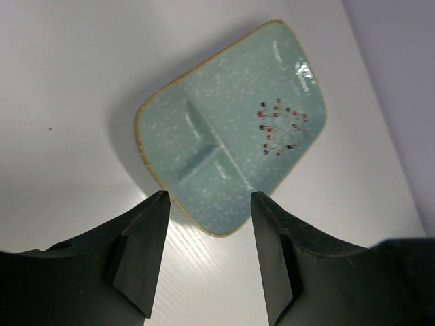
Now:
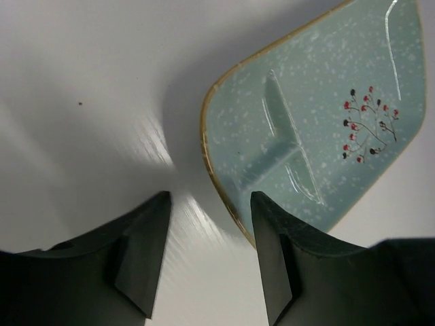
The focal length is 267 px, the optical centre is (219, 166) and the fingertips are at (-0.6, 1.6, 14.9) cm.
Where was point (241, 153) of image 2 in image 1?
[176, 155]
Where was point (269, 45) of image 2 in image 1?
[180, 76]
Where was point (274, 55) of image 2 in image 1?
[186, 83]
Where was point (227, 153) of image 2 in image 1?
[163, 155]
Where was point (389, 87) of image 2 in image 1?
[294, 98]
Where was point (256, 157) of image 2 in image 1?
[189, 157]
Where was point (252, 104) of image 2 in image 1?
[179, 119]
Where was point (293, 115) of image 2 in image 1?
[214, 124]
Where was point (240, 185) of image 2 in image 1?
[177, 178]
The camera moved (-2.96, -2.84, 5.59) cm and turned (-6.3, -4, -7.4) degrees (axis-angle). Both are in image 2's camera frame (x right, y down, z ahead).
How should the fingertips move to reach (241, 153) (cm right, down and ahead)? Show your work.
Same point in image 1: (176, 155)
Lens distortion: small
Corrected for the turn = (176, 155) rotated by (6.3, 4, 7.4) degrees = (198, 121)
Disparity in x = 198 - 241 = -43 px
Pixels from centre = 198 - 219 = -21 px
Depth = (focal length * move right - pixels from centre * move ahead) / disparity = (267 * (-2.96) - (-21) * 5.59) / (-43) = (-790.32 - (-117.39)) / (-43) = -672.93 / (-43) = 15.6 cm
Right of the camera = (x - centre x) * depth / focal length = (241 - 219) * 15.6 / 267 = 1.3 cm
Down from the camera = (y - centre y) * depth / focal length = (153 - 166) * 15.6 / 267 = -0.8 cm
From the fingertips = (right, down, depth) - fingertips = (1.3, -0.8, 15.6) - (-0.6, 1.6, 14.9) = (1.9, -2.4, 0.7) cm
Between the fingers? no
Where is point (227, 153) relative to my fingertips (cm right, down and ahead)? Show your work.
Same point in image 1: (163, 155)
Lens distortion: small
Corrected for the turn = (163, 155) rotated by (6.3, 4, 7.4) degrees = (185, 120)
Disparity in x = 185 - 227 = -42 px
Pixels from centre = 185 - 219 = -34 px
Depth = (focal length * move right - pixels from centre * move ahead) / disparity = (267 * (-2.96) - (-34) * 5.59) / (-42) = (-790.32 - (-190.06)) / (-42) = -600.26 / (-42) = 14.3 cm
Right of the camera = (x - centre x) * depth / focal length = (227 - 219) * 14.3 / 267 = 0.4 cm
Down from the camera = (y - centre y) * depth / focal length = (153 - 166) * 14.3 / 267 = -0.7 cm
From the fingertips = (right, down, depth) - fingertips = (0.4, -0.7, 14.3) - (-0.6, 1.6, 14.9) = (1.0, -2.3, -0.6) cm
Between the fingers? no
